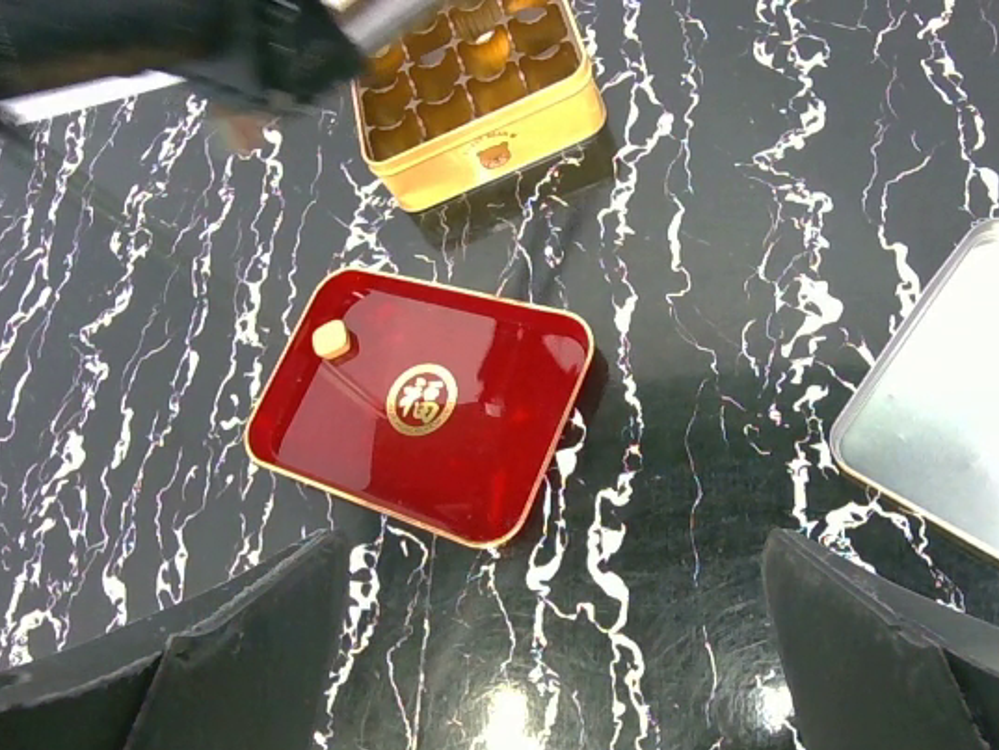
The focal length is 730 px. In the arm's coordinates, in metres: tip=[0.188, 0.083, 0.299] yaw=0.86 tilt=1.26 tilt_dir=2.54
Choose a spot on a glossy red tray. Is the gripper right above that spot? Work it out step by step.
Glossy red tray: pixel (428, 423)
Where the gripper would land: (722, 671)
Offset right in the image ~ -0.189 m
Offset up in the image ~ 0.174 m
Image right, in the arm's axes = (cos(yaw), sin(yaw)) = (cos(0.86), sin(0.86)) = (0.652, 0.758)
Image up, in the arm's axes = (-sin(yaw), cos(yaw)) = (-0.758, 0.652)
Move = offset right * image right + offset up * image up = -0.189 * (0.652, 0.758) + 0.174 * (-0.758, 0.652) = (-0.255, -0.030) m
Target = tip + move = (0.188, 0.083) + (-0.255, -0.030) = (-0.067, 0.053) m
Length of the move = sqrt((-0.255)**2 + (-0.030)**2) = 0.257 m
Lined up (within 0.02 m)? 0.257 >= 0.02, so no
